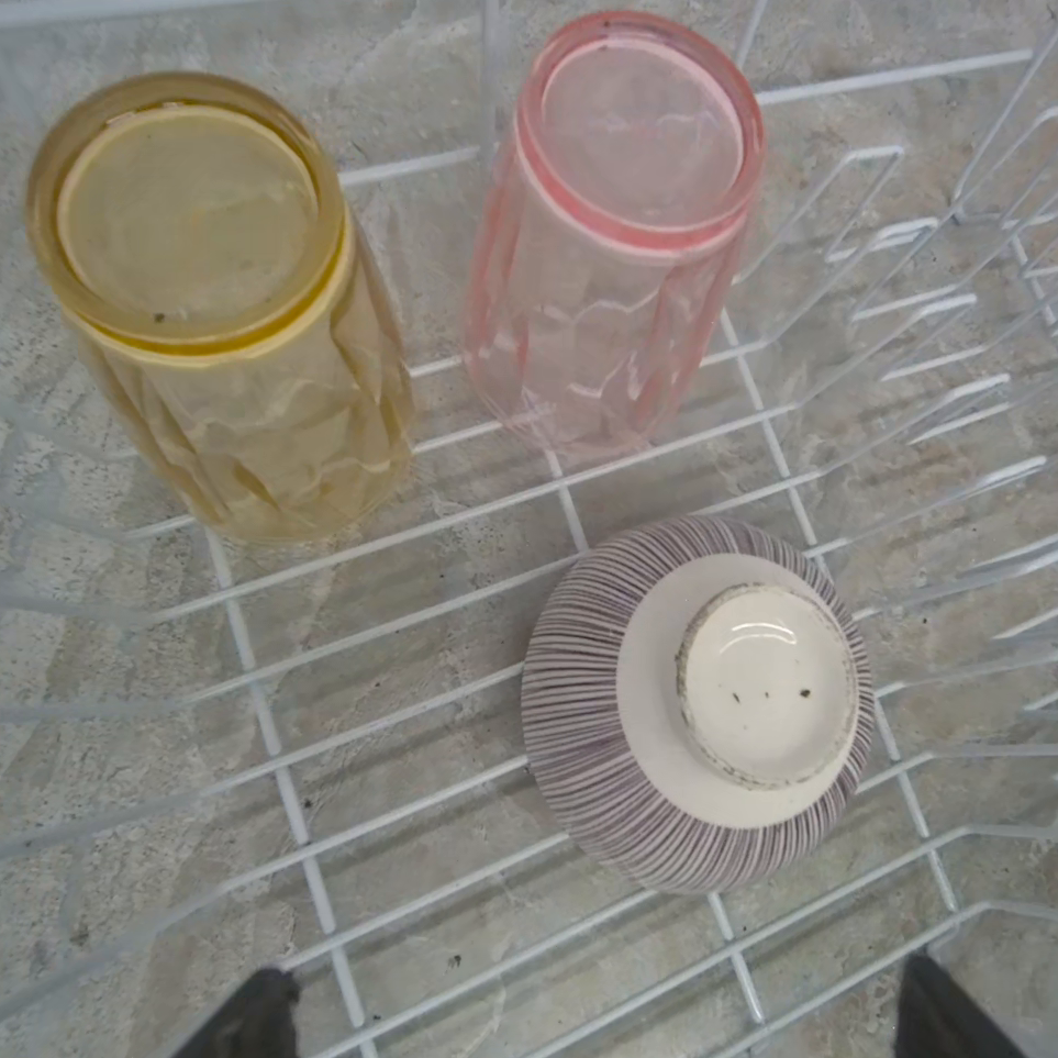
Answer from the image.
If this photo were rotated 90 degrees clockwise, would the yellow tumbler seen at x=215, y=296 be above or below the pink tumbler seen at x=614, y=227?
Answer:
Above
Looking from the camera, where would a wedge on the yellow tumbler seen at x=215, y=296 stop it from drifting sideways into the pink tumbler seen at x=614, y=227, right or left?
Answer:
Right
